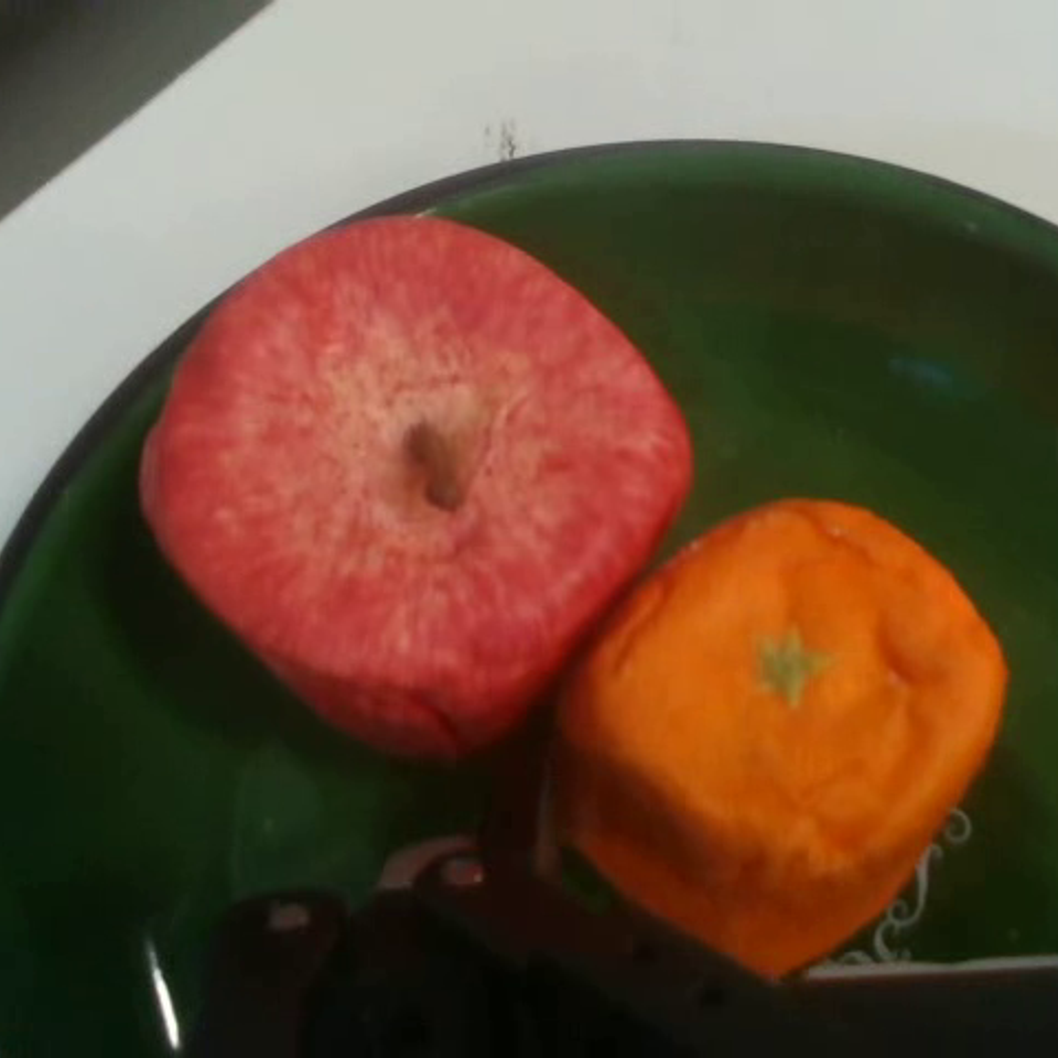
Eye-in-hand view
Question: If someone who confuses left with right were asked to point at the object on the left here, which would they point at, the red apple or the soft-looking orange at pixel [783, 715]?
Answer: the soft-looking orange

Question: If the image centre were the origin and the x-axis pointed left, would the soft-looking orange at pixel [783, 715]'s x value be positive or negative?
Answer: negative

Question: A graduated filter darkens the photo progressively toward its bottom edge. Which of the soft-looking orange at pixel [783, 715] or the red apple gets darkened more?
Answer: the soft-looking orange

